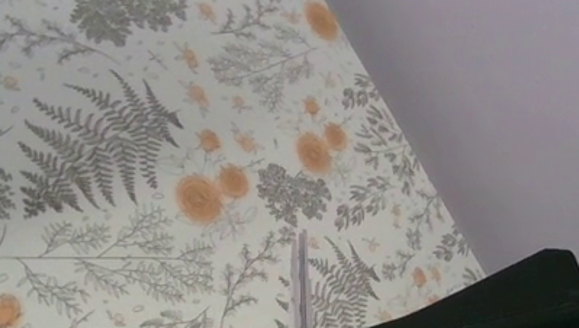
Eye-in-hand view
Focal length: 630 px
Estimate the true distance between the point at [166, 51] and the point at [344, 288].
(A) 255 mm
(B) 122 mm
A

Checking: how far is the point at [97, 106] from my camera right now?
(A) 201 mm
(B) 728 mm
(C) 308 mm
(D) 474 mm
D

Camera distance of the point at [166, 51]?
(A) 1001 mm
(B) 539 mm
(C) 3443 mm
(D) 1856 mm
B

How far are the point at [150, 67] and the point at [97, 106] from each other?
(A) 94 mm
(B) 66 mm
B

From the camera's point of view, is the point at [150, 67] or the point at [105, 290] farther away?
(A) the point at [105, 290]
(B) the point at [150, 67]
B

Looking at this photo, what's the depth of the point at [344, 288]?
(A) 552 mm
(B) 905 mm
A

For the point at [247, 97] and the point at [462, 296], which is farther from the camera?
(A) the point at [462, 296]
(B) the point at [247, 97]
B

Let me check the distance from the point at [247, 97] to the point at [462, 296].
(A) 432 mm
(B) 883 mm
A

